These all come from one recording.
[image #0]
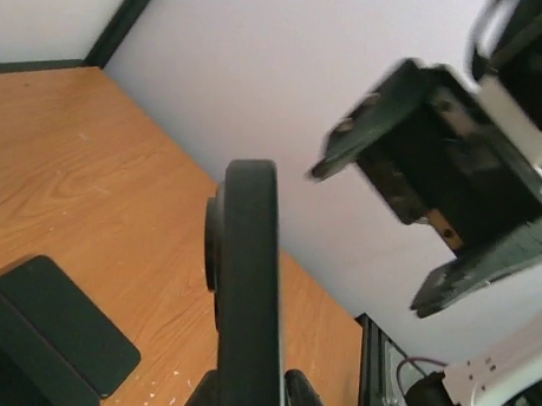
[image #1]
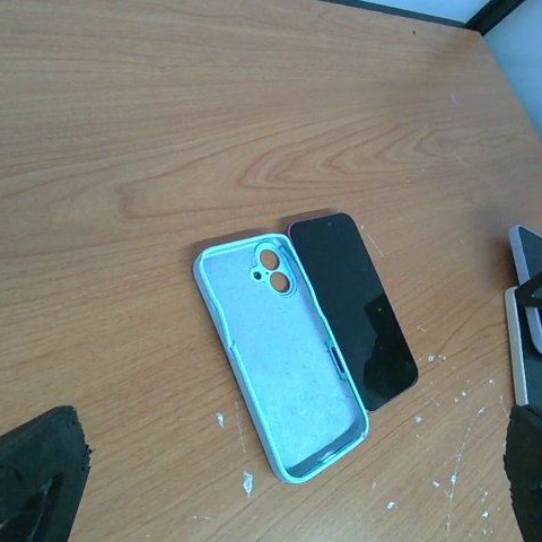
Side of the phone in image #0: left.
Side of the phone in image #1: right.
